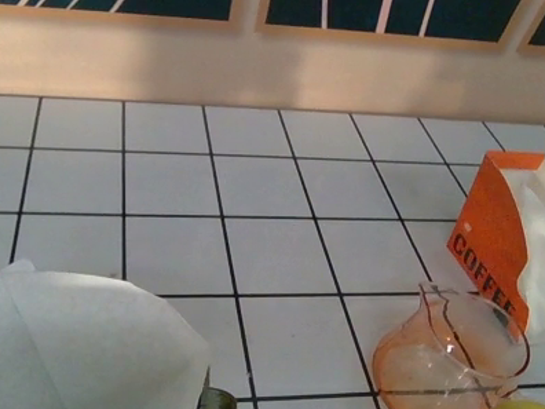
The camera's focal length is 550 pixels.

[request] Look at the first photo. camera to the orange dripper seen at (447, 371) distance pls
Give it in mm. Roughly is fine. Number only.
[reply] 478
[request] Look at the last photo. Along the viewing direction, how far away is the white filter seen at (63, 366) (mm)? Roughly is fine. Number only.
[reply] 245
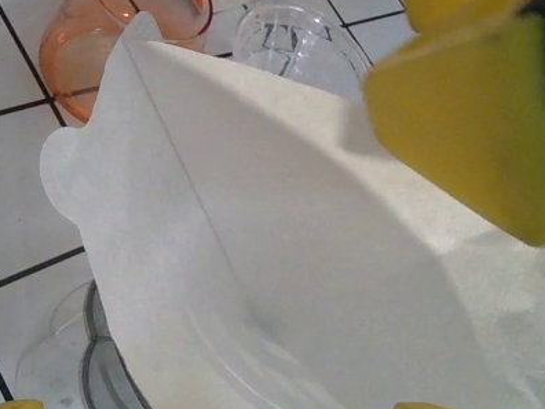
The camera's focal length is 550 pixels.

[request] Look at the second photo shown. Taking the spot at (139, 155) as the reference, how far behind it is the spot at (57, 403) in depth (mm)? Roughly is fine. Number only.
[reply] 152
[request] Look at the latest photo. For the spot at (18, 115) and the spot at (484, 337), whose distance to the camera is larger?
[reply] spot at (18, 115)
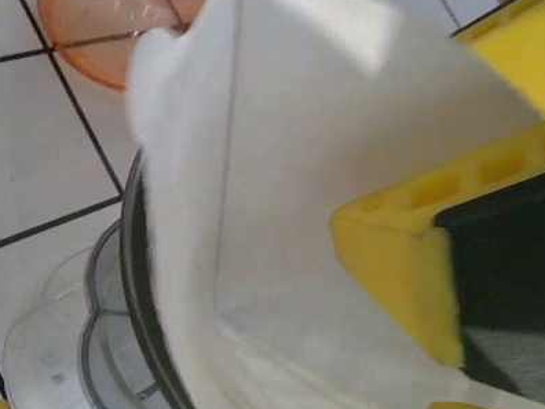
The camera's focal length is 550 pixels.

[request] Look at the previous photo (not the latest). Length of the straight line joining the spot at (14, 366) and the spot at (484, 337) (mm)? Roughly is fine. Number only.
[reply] 237
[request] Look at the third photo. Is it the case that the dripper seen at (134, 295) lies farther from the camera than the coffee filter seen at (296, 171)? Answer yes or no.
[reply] No.
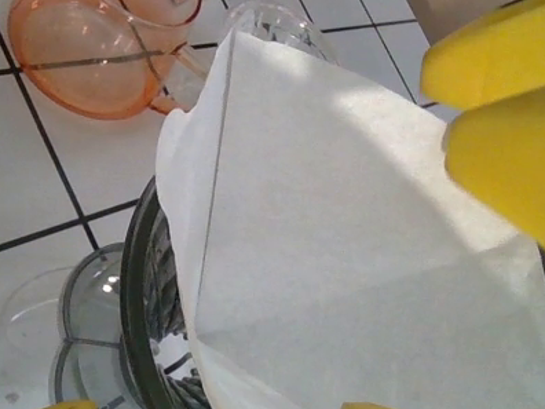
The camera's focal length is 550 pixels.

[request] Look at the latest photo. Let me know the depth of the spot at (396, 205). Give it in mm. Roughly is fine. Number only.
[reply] 132
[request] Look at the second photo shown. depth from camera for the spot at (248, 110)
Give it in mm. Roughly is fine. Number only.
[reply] 108
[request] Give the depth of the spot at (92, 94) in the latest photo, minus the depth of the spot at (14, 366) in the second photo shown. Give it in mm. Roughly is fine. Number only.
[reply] 69
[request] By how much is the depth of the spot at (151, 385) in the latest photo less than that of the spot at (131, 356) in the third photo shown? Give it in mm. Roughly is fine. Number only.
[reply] 47
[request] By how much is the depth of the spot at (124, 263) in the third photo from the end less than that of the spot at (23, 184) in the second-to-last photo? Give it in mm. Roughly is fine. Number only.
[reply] 154
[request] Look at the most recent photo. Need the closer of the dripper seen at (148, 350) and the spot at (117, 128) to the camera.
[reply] dripper seen at (148, 350)
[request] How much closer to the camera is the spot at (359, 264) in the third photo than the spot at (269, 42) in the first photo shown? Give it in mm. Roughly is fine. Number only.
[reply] 541
